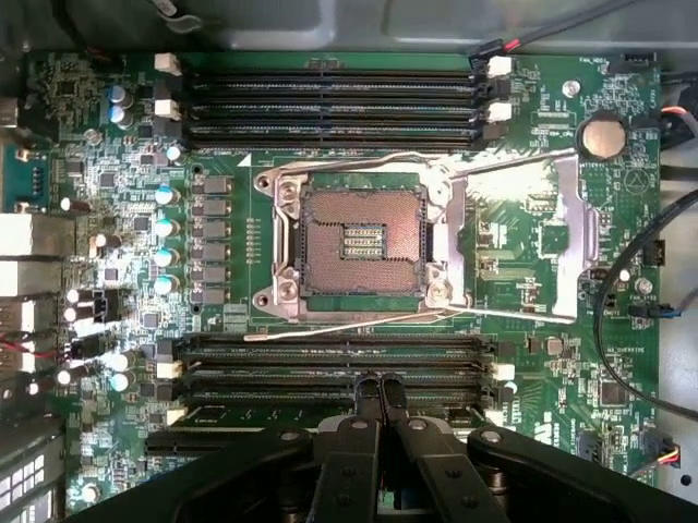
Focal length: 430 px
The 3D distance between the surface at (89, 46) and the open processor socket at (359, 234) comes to 0.148 m.
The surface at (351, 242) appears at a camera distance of 0.202 m.
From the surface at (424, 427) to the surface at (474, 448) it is 0.014 m.
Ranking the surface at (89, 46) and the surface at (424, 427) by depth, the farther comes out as the surface at (89, 46).
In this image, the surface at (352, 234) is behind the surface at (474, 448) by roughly 0.102 m.
